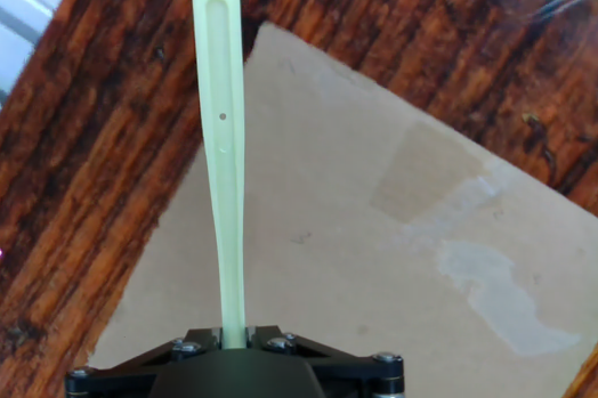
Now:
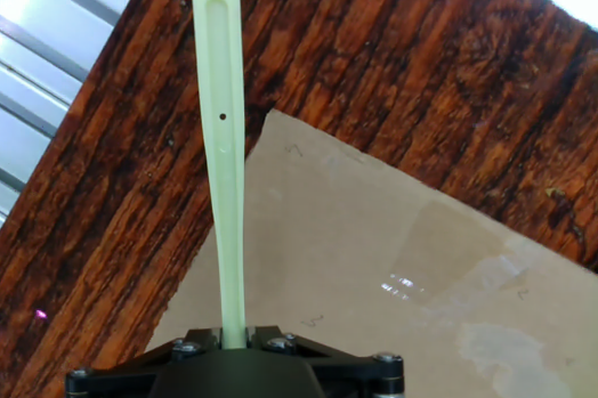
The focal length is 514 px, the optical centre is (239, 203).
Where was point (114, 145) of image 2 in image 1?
[101, 54]
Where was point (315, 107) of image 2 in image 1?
[309, 23]
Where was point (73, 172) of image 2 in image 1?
[59, 82]
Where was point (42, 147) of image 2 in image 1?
[24, 53]
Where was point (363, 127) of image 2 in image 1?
[355, 45]
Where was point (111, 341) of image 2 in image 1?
[99, 257]
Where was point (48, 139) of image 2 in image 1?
[29, 44]
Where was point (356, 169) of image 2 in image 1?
[347, 88]
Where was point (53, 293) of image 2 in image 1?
[40, 209]
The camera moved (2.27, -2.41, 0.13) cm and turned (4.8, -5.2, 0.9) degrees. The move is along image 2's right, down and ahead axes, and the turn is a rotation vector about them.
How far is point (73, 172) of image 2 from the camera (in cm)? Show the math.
Same point in image 1: (59, 82)
Lens distortion: small
Corrected for the turn = (59, 82) rotated by (-4.8, 5.2, -0.9) degrees = (111, 132)
Parallax in y = 132 - 172 = -40 px
Pixels from centre = 132 - 203 = -71 px
Depth = (focal length * move down - pixels from centre * move ahead) / parallax = (514 * (-2.41) - (-71) * 0.13) / (-40) = (-1238.74 - (-9.23)) / (-40) = -1229.51 / (-40) = 30.7 cm
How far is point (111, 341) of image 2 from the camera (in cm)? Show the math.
Same point in image 1: (99, 257)
Lens distortion: small
Corrected for the turn = (99, 257) rotated by (-4.8, 5.2, -0.9) degrees = (148, 301)
Parallax in y = 301 - 341 = -40 px
Pixels from centre = 301 - 203 = 98 px
Depth = (focal length * move down - pixels from centre * move ahead) / parallax = (514 * (-2.41) - 98 * 0.13) / (-40) = (-1238.74 - 12.74) / (-40) = -1251.48 / (-40) = 31.3 cm
